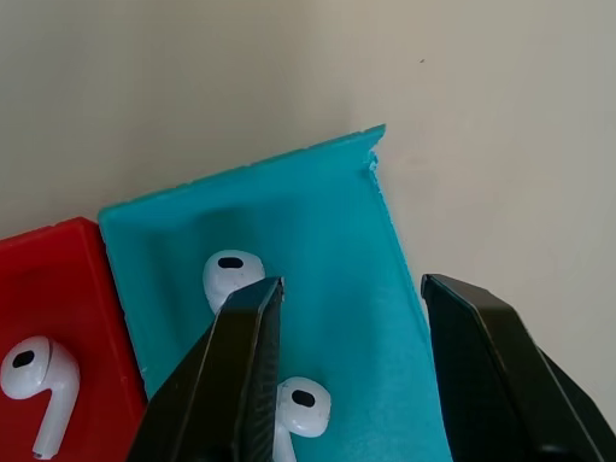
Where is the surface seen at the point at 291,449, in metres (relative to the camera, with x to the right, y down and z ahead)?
(-0.005, 0.059, 0.128)

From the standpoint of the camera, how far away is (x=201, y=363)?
0.221ft

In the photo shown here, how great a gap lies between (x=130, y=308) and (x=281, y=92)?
84 mm

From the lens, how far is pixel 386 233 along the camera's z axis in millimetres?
150

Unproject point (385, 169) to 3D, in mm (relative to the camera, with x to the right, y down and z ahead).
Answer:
(26, -20, 157)

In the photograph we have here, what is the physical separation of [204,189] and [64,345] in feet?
0.204

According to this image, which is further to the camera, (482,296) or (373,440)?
(373,440)

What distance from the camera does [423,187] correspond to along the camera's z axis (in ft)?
0.516

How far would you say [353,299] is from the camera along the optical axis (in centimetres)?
14.7

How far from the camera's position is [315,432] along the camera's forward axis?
127mm

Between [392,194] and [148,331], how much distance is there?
8.5 centimetres

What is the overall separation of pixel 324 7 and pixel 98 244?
107 millimetres

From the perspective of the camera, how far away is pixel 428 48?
16.3 cm

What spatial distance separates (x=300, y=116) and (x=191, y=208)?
49mm

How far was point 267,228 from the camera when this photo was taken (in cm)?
14.6

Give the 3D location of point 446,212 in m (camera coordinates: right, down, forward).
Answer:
(0.046, -0.006, 0.157)

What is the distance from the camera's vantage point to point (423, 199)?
157 millimetres

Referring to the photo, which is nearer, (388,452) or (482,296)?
(482,296)

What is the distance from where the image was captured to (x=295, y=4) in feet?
0.539

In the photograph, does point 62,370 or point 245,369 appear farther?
point 62,370

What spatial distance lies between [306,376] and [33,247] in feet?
0.279
